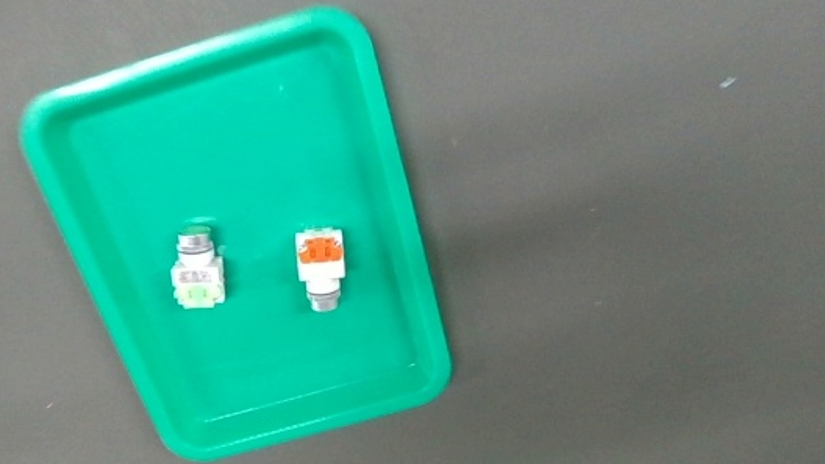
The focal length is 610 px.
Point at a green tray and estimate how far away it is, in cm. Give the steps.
Position in the image: (253, 133)
Opposite edges: (182, 49), (303, 434)
Size in the image = √((303 − 182)² + (434 − 49)²) = 404 px
Physical size ≈ 33.0 cm
Depth = focal length × physical size ÷ size in the image = 610 × 33.0 ÷ 404 = 49.8 cm
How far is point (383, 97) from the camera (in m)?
0.437
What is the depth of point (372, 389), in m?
0.547
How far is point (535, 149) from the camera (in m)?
0.482
